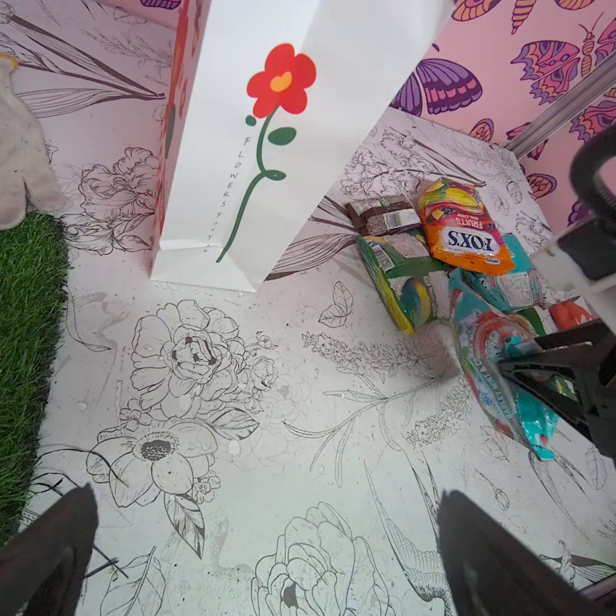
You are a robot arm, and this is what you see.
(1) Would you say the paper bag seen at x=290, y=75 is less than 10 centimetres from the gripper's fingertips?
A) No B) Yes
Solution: A) No
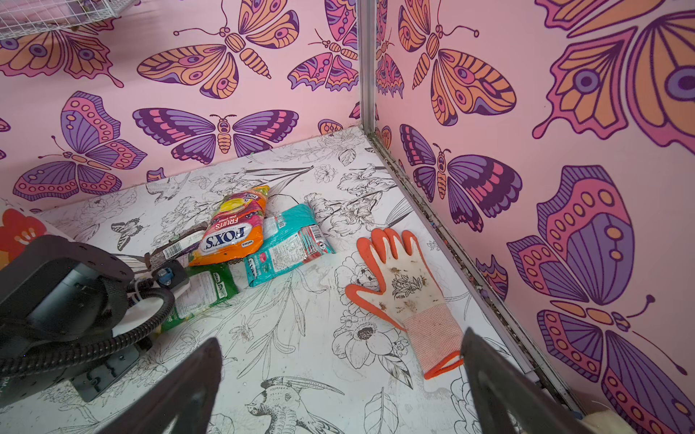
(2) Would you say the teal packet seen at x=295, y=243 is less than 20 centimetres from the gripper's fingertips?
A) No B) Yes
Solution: A) No
